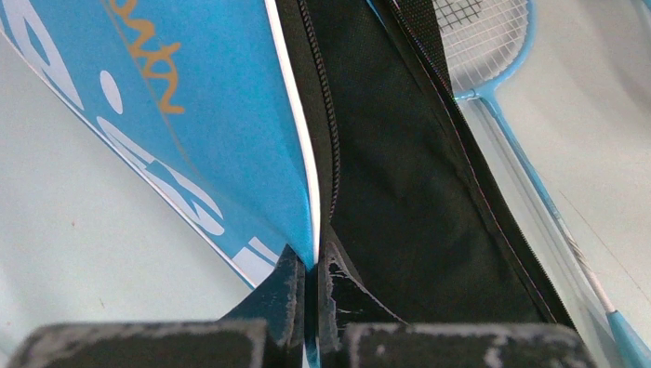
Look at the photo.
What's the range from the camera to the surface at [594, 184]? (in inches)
The z-distance from the camera to the surface at [594, 184] is 13.9 in.
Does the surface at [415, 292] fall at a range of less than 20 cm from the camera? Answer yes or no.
no
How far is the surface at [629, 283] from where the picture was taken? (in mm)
The depth of the surface at [629, 283] is 339 mm.
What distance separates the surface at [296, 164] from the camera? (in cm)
In camera coordinates, the surface at [296, 164] has a depth of 11.5 cm.
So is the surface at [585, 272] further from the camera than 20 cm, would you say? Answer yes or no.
yes
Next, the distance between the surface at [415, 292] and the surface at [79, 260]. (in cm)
The Euclidean distance from the surface at [415, 292] to the surface at [79, 260] measures 26.6 cm.
